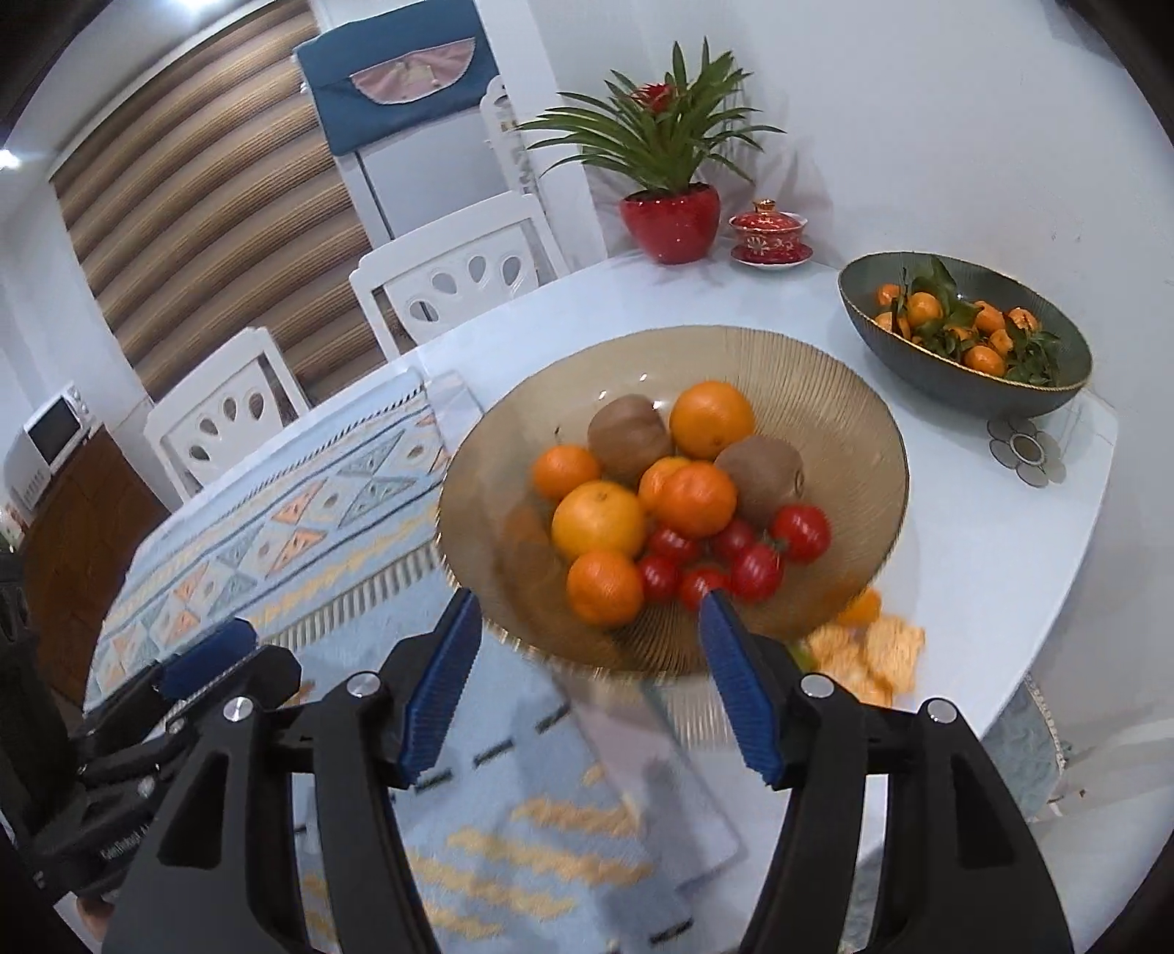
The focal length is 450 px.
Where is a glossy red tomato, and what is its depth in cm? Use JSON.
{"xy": [666, 541], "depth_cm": 25.7}
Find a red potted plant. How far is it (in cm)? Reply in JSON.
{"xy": [654, 133], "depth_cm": 48.2}
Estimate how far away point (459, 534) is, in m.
0.255
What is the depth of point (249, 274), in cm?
129.8
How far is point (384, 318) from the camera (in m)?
0.699
